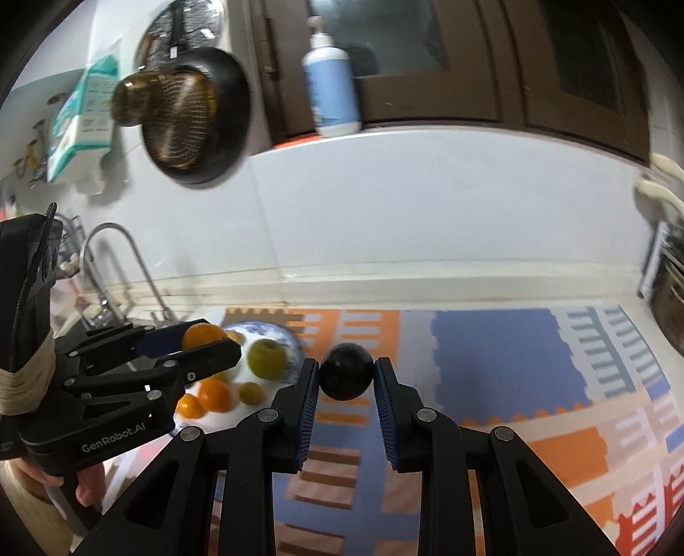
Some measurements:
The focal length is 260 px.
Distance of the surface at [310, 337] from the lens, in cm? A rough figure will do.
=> 36 centimeters
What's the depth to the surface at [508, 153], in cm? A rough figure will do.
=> 25 centimeters
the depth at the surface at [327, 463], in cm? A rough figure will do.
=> 21 centimeters
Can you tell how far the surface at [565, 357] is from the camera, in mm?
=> 242 millimeters
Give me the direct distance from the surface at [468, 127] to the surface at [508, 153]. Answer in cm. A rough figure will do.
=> 7 centimeters
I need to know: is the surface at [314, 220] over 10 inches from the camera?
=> yes
